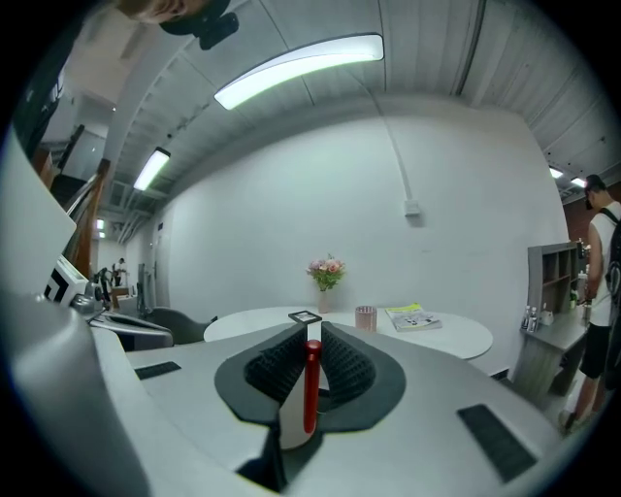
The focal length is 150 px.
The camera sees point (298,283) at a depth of 39.8 inches.
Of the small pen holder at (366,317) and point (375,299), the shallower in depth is the small pen holder at (366,317).
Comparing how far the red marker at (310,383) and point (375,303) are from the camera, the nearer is the red marker at (310,383).
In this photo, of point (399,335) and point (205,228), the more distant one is point (205,228).
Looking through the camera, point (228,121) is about 50.7 inches away.
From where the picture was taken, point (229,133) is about 57.0 inches away.
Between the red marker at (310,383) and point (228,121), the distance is 88.8 inches.
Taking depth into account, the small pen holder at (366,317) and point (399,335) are 6.1 inches apart.
